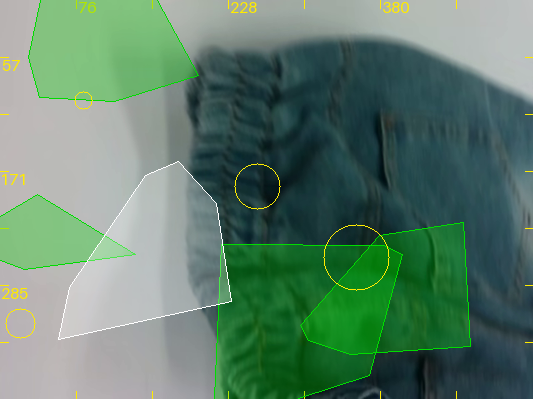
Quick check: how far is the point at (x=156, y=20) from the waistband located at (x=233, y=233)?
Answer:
115 mm
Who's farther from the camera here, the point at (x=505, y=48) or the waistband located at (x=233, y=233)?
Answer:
the point at (x=505, y=48)
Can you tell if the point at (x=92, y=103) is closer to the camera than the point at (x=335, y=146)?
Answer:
yes
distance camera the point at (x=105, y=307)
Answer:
214 mm
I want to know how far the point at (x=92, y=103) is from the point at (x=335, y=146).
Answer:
125 mm
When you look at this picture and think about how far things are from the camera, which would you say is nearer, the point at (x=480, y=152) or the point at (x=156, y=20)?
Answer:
the point at (x=156, y=20)
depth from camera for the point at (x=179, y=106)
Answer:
252 mm
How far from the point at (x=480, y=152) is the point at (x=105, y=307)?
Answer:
267 mm
